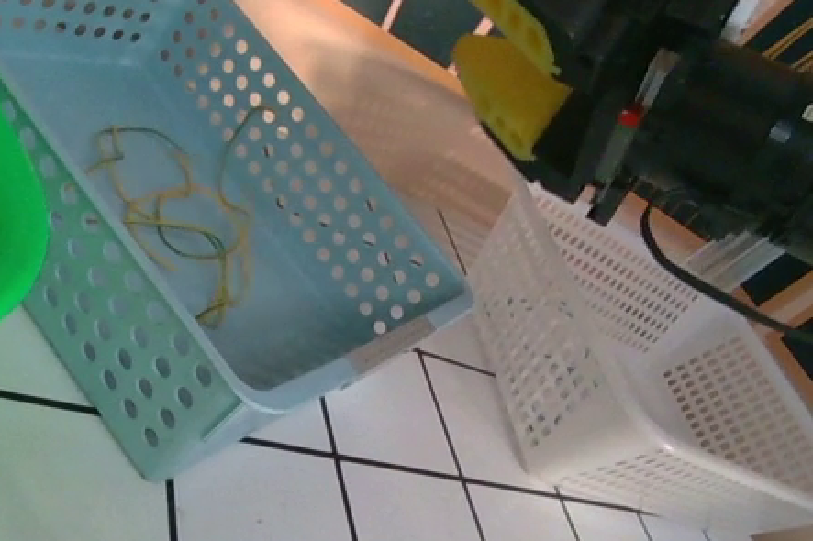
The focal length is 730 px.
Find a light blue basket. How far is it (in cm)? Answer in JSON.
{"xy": [149, 46], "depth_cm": 48.9}
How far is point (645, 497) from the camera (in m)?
0.519
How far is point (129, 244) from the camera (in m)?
0.264
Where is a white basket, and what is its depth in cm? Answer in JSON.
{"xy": [593, 404], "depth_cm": 43.5}
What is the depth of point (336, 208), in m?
0.449
